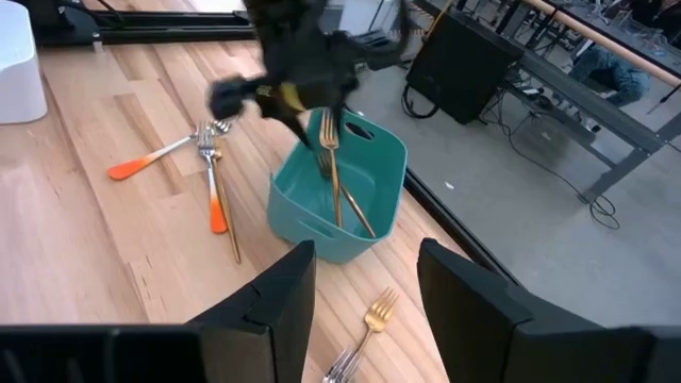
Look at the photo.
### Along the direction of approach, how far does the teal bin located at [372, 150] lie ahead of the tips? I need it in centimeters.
Around 40.5 cm

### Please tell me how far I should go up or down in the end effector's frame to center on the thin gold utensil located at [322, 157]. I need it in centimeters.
6.9 cm down

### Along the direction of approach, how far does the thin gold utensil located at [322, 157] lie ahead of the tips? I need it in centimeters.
Around 38.2 cm

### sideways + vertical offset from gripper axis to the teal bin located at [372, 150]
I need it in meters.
0.040 m right and 0.064 m down

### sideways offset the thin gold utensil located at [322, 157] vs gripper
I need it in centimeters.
3.3 cm left

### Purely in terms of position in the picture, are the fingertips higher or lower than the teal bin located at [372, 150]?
Lower

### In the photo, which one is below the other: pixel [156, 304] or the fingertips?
Pixel [156, 304]

